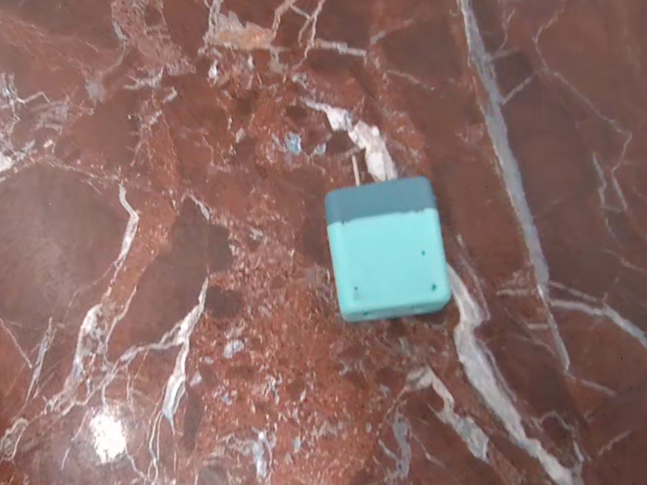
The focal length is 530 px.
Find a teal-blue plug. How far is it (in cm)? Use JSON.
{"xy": [381, 220], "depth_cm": 19.8}
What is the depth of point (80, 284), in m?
0.240
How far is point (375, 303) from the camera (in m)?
0.191
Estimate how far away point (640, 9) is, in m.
0.236
